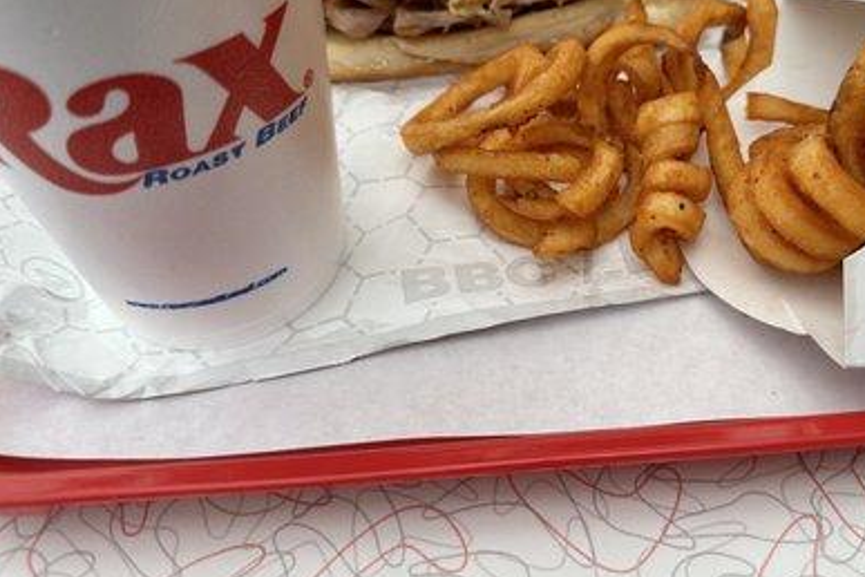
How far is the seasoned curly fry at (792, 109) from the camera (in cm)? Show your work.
Endpoints: (745, 105), (828, 115)
Physical span ≈ 2.3 cm
Span in the image = √((828 - 745)² + (115 - 105)²) = 84 px
Focal length ≈ 880 px
Depth = focal length × physical span / span in the image = 880 × 2.3 / 84 = 24.1 cm
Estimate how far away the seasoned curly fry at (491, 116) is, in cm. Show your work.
Endpoints: (400, 133), (585, 62)
Physical span ≈ 5.4 cm
Span in the image = √((585 - 400)² + (133 - 62)²) = 198 px
Depth = focal length × physical span / span in the image = 880 × 5.4 / 198 = 24.0 cm
